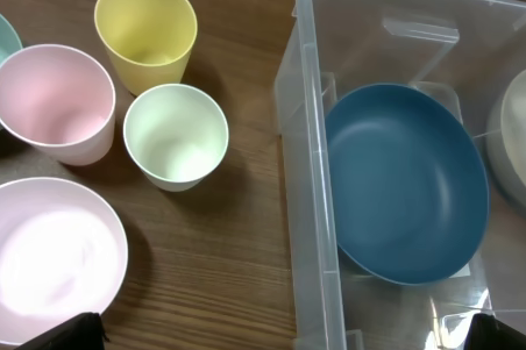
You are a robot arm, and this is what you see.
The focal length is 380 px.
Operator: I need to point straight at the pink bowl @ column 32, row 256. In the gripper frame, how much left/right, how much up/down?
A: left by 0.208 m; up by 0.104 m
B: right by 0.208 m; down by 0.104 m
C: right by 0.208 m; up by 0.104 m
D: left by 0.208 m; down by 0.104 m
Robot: D: left by 0.208 m; down by 0.104 m
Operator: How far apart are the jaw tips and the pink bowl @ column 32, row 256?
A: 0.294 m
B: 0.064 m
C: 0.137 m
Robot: A: 0.294 m
